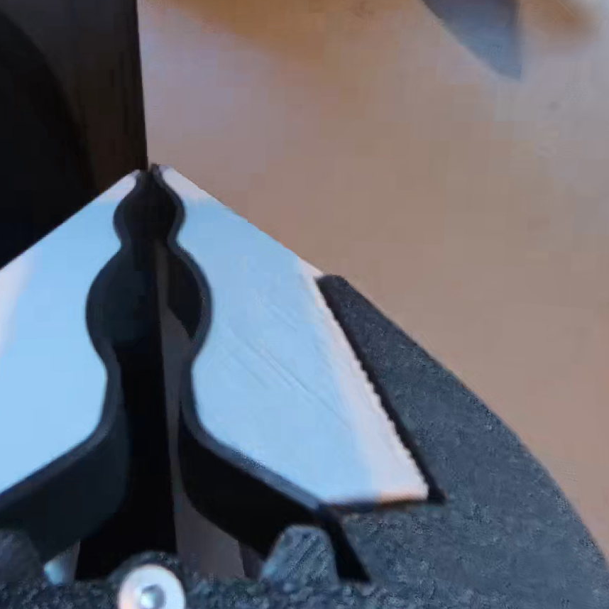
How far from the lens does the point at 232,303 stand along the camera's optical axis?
3.67 inches

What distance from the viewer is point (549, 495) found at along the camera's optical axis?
78mm

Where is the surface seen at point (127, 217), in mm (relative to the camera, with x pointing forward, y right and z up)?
(110, -36, 18)

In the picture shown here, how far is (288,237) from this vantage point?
15.1 centimetres

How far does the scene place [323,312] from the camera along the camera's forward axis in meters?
0.10

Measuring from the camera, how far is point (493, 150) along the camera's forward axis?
0.16 m

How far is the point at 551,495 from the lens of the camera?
0.08m

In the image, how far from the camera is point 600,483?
0.515 feet

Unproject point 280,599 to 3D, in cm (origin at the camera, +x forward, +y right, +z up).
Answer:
(5.6, -0.3, -2.6)

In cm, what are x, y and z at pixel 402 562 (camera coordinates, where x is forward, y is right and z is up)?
(6.7, 0.8, -2.6)

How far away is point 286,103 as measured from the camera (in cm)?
15.5

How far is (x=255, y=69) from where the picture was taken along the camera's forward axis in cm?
15.4
